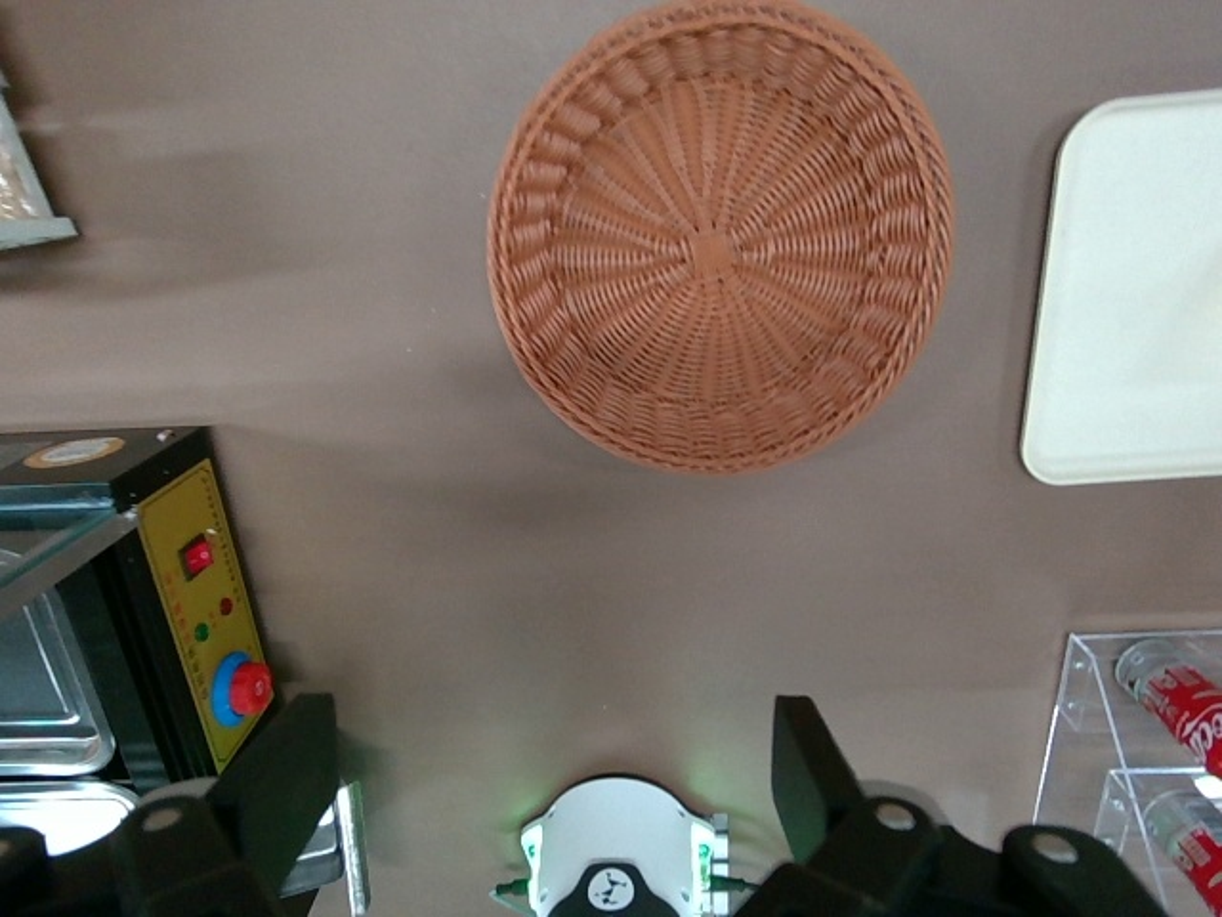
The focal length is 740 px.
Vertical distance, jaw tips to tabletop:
410 millimeters
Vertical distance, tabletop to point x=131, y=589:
131 millimeters
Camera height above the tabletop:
542 millimeters
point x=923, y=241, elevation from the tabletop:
49 millimeters
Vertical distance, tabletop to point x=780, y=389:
17 millimeters
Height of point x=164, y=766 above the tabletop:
135 millimeters
